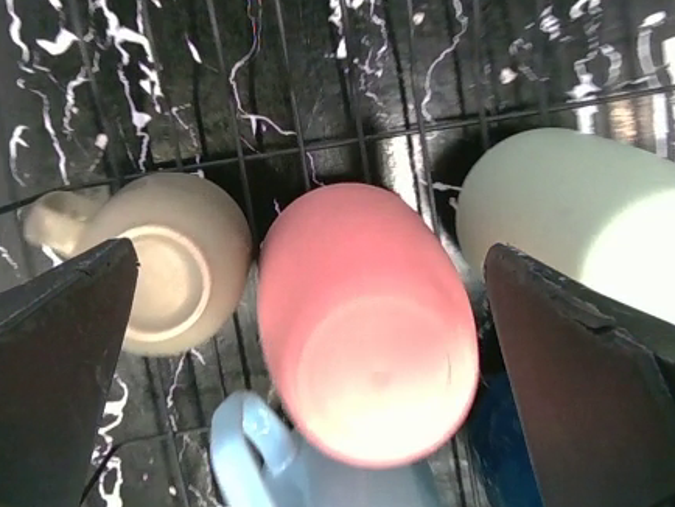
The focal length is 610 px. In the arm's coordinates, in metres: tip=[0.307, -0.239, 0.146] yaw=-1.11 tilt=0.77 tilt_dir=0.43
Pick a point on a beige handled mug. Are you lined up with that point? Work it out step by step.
Beige handled mug: at (185, 227)
Going straight down, the gripper lands at: (311, 224)
Error right in the image ≈ -0.042 m
Error up in the image ≈ -0.003 m
Image right, in the arm's axes = (cos(yaw), sin(yaw)) = (cos(-1.11), sin(-1.11)) = (0.445, -0.896)
Image up, in the arm's axes = (-sin(yaw), cos(yaw)) = (0.896, 0.445)
Move = error right · image right + error up · image up = -0.042 · (0.445, -0.896) + (-0.003) · (0.896, 0.445) = (-0.021, 0.036) m
New position = tip + move = (0.307, -0.239) + (-0.021, 0.036) = (0.286, -0.203) m
Length of the move = √((-0.021)² + 0.036²) = 0.042 m
Lined up (within 0.02 m)? 0.042 ≥ 0.02, so no
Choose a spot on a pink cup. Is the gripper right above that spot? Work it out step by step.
Pink cup: at (369, 336)
Going straight down, the gripper lands at: (311, 224)
Error right in the image ≈ 0.015 m
Error up in the image ≈ -0.021 m
Image right, in the arm's axes = (cos(yaw), sin(yaw)) = (cos(-1.11), sin(-1.11)) = (0.445, -0.896)
Image up, in the arm's axes = (-sin(yaw), cos(yaw)) = (0.896, 0.445)
Move = error right · image right + error up · image up = 0.015 · (0.445, -0.896) + (-0.021) · (0.896, 0.445) = (-0.012, -0.023) m
New position = tip + move = (0.307, -0.239) + (-0.012, -0.023) = (0.295, -0.262) m
Length of the move = √((-0.012)² + (-0.023)²) = 0.026 m
Lined up (within 0.02 m)? 0.026 ≥ 0.02, so no
